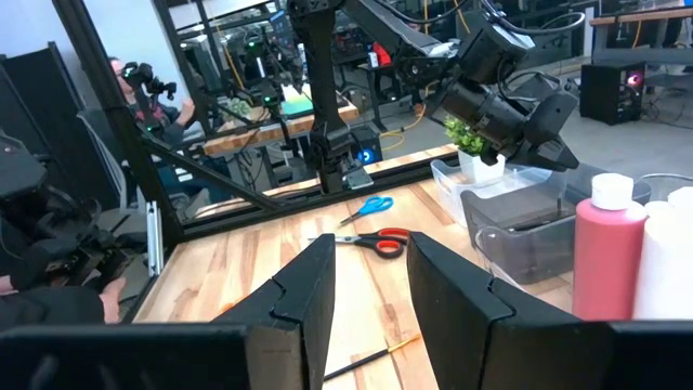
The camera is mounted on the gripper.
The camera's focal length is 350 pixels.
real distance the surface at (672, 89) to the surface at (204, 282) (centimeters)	389
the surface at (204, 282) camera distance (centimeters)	61
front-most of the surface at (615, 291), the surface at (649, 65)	surface at (615, 291)
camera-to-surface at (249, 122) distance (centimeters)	194
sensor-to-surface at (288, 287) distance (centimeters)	7
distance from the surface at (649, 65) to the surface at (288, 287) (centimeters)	400
